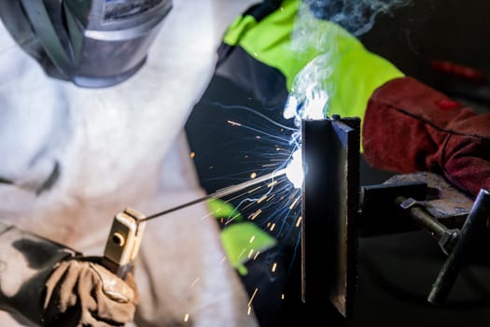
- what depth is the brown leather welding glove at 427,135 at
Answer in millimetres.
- 963 millimetres
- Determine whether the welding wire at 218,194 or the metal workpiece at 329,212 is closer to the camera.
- the metal workpiece
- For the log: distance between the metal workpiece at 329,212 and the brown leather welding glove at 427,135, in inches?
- 9.0 inches
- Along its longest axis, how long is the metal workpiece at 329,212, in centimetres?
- 21.2 centimetres
